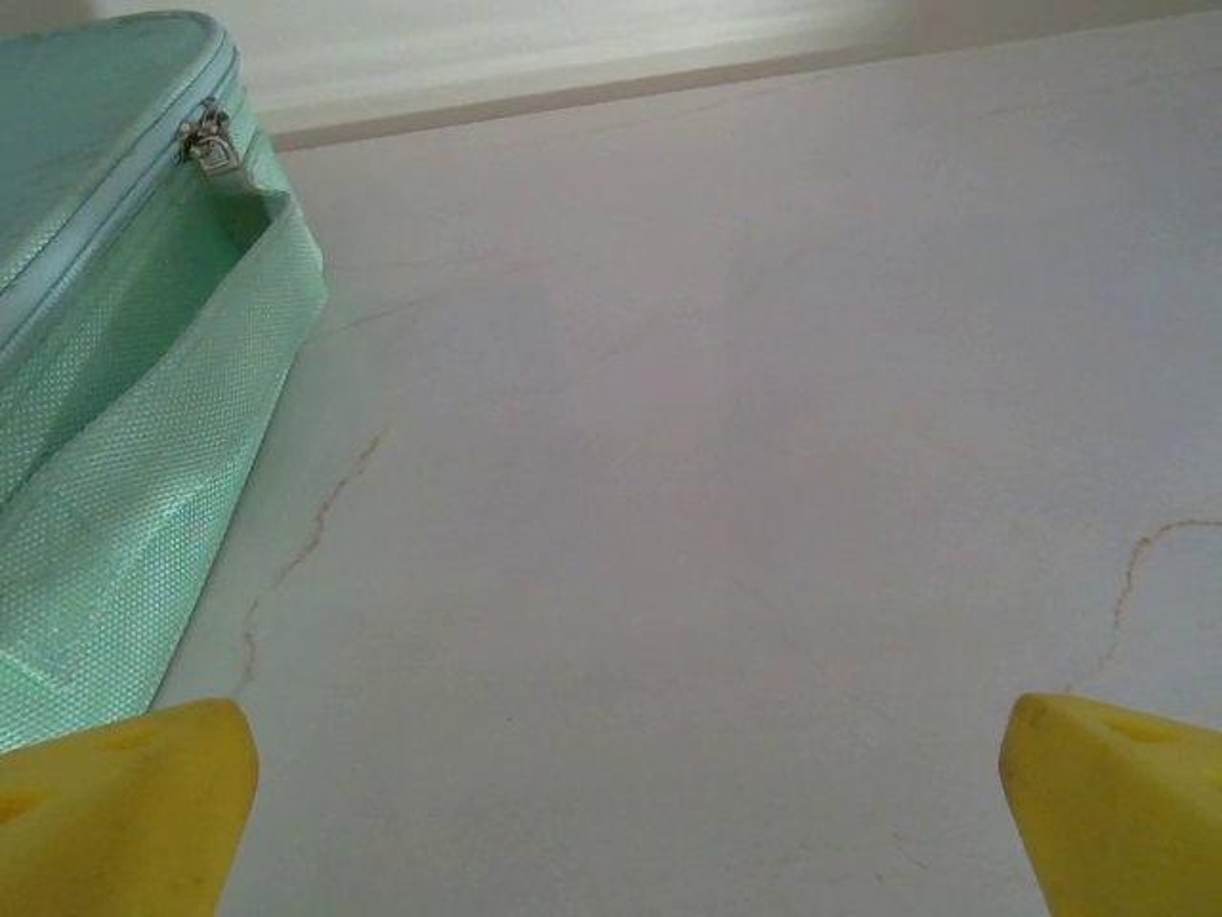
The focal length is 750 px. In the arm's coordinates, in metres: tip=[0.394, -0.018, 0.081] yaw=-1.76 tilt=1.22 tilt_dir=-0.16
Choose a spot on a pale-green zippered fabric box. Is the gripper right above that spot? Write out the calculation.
Pale-green zippered fabric box: pixel (115, 344)
Where the gripper would land: (659, 887)
Offset right in the picture ≈ -0.115 m
Offset up in the picture ≈ 0.098 m
Picture right, in the arm's axes = (cos(yaw), sin(yaw)) = (cos(-1.76), sin(-1.76)) = (-0.188, -0.982)
Picture up, in the arm's axes = (-sin(yaw), cos(yaw)) = (0.982, -0.188)
Move = offset right · picture right + offset up · picture up = -0.115 · (-0.188, -0.982) + 0.098 · (0.982, -0.188) = (0.118, 0.095) m
Target = tip + move = (0.394, -0.018) + (0.118, 0.095) = (0.512, 0.077) m
Length of the move = √(0.118² + 0.095²) = 0.151 m
Lined up (within 0.02 m)? 0.151 ≥ 0.02, so no
